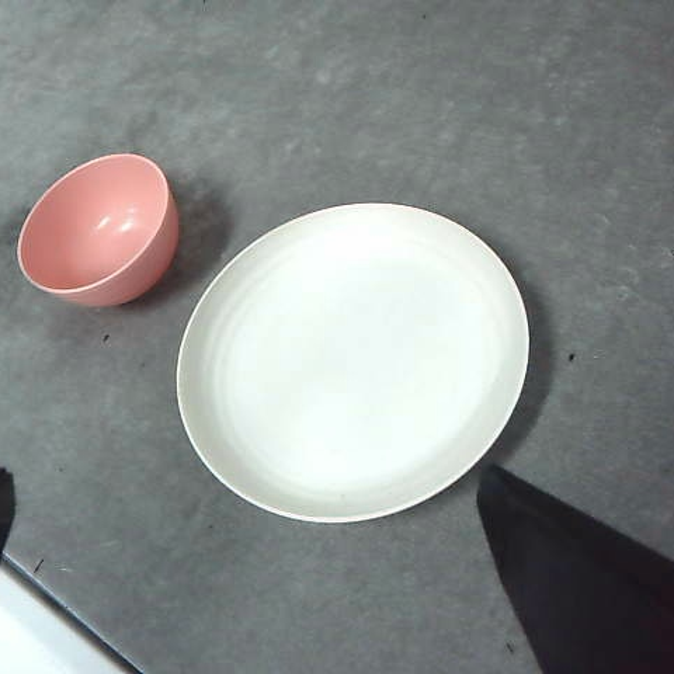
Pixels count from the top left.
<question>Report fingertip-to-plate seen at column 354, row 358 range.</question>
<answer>The gap is 26.2 cm.</answer>
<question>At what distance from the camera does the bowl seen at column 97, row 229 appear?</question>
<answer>The camera is 50.0 cm from the bowl.</answer>
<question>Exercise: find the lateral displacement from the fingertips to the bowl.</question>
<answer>11.7 cm left, approximately.</answer>
